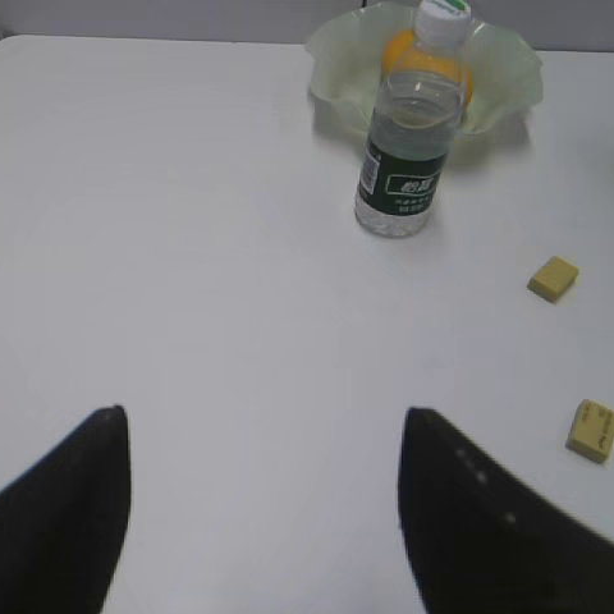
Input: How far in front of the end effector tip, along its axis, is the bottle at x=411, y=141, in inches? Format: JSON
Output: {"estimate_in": 13.2}
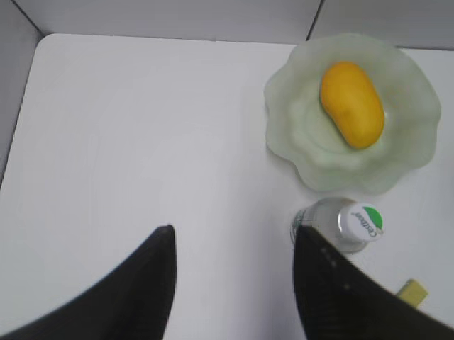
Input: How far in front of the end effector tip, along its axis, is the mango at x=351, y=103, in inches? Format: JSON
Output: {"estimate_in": 12.9}
